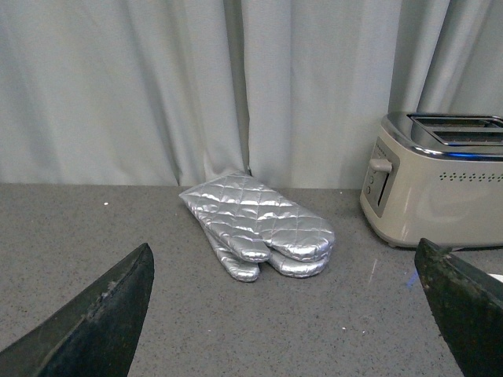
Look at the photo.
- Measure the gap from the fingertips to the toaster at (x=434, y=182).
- 42.4 cm.
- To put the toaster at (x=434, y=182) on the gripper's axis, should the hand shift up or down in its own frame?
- Down.
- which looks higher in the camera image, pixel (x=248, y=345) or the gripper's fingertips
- The gripper's fingertips.
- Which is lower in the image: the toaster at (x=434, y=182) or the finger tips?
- The finger tips.
